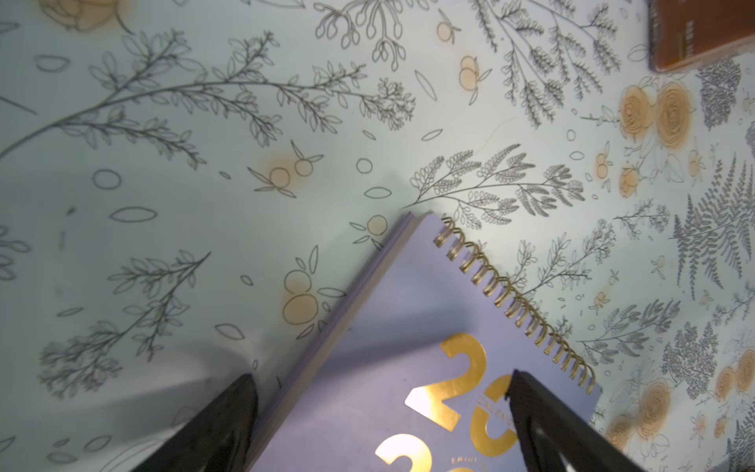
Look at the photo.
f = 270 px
Work out how much the end effector should move sideways and vertically to point at the lilac spiral-bound calendar at (391, 394).
right by 0.004 meters, then down by 0.020 meters
How far in the gripper's pointing direction does the lilac spiral-bound calendar at (391, 394) lie beyond the fingertips?
0.010 meters
